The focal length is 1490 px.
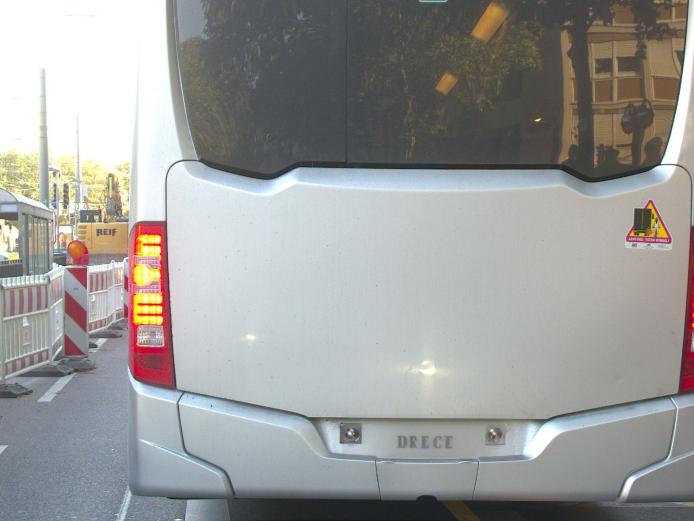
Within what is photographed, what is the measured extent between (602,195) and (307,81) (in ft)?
4.23

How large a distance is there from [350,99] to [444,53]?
0.44m

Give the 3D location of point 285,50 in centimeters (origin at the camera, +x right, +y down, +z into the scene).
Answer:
(-25, -85, 605)

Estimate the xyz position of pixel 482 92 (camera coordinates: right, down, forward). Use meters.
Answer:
(0.55, -0.68, 6.06)

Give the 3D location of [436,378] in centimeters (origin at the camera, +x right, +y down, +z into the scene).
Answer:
(37, 48, 610)

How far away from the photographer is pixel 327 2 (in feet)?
19.9

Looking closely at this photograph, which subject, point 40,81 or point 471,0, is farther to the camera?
point 40,81

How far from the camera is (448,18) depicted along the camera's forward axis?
6.03 metres

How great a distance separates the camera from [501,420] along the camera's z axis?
20.0 feet

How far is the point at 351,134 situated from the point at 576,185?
942 mm

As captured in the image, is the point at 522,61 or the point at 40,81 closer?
the point at 522,61

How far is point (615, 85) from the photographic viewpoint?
610 cm

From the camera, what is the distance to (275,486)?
6.08 metres

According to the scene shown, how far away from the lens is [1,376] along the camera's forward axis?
13556mm

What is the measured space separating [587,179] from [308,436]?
1.54 metres

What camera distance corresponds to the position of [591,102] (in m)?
6.06

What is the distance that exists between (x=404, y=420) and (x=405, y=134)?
116 centimetres

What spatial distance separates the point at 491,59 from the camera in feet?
19.8

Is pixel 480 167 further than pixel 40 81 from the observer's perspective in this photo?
No

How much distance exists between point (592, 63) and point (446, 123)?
25.1 inches

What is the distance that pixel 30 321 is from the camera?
15.0 m
